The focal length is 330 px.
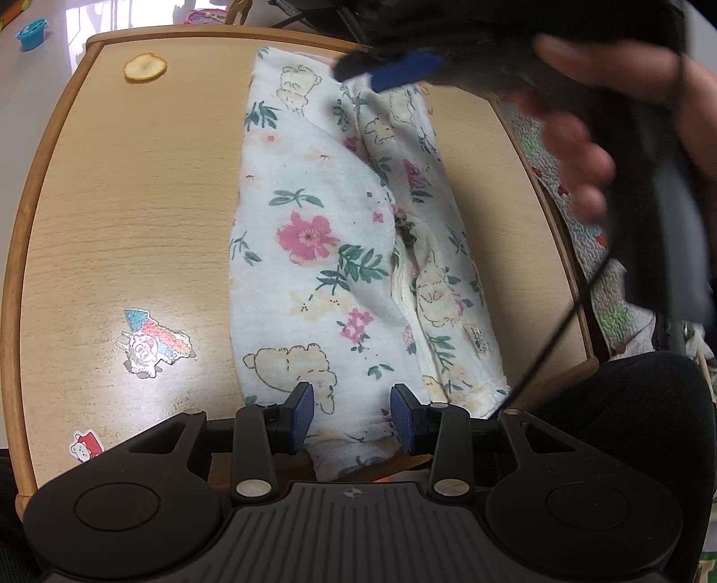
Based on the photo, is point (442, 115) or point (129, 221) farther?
point (442, 115)

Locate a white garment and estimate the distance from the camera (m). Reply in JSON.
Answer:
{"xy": [314, 224], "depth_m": 0.180}

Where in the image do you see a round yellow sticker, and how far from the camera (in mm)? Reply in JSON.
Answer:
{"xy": [144, 68], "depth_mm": 177}

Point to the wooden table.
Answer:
[27,224]

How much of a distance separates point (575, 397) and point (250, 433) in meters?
0.321

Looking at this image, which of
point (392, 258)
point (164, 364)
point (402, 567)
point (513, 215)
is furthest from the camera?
point (513, 215)

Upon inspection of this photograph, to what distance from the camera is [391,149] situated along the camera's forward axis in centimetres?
20.8

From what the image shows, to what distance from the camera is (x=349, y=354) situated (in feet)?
0.567

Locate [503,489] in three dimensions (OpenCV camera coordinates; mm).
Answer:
(30, 36, 56)

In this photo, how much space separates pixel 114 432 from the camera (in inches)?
5.03

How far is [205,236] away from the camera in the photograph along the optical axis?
17.5cm

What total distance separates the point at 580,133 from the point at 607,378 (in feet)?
0.930

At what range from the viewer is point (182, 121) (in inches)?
7.29

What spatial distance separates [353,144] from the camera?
0.668ft

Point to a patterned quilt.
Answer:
(560,180)

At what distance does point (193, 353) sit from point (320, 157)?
0.136 metres

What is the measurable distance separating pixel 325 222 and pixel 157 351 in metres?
0.114

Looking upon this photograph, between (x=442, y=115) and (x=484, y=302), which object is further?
(x=442, y=115)

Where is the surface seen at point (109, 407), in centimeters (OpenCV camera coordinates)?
(-12.2, 4.8, 13.0)

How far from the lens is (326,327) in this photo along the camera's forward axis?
0.564 ft

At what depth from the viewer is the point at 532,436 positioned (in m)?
0.080
